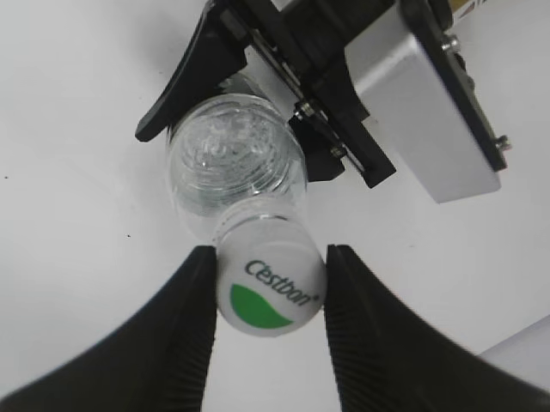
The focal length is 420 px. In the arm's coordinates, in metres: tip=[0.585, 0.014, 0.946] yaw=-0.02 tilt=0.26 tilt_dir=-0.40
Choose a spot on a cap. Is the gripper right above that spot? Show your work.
Cap: pixel (270, 287)
Spot straight below the gripper: (272, 278)
Offset right in the image: about -0.002 m
Offset up in the image: about -0.001 m
Image right, in the arm's axes = (cos(yaw), sin(yaw)) = (cos(-0.02), sin(-0.02)) = (1.000, -0.020)
Image up, in the arm's axes = (-sin(yaw), cos(yaw)) = (0.020, 1.000)
Move = offset right * image right + offset up * image up = -0.002 * (1.000, -0.020) + (-0.001) * (0.020, 1.000) = (-0.002, -0.001) m
Target = tip + move = (0.585, 0.014) + (-0.002, -0.001) = (0.583, 0.013) m
Distance to move = sqrt((-0.002)^2 + (-0.001)^2) = 0.002 m
Lined up (within 0.02 m)? 0.002 < 0.02, so yes
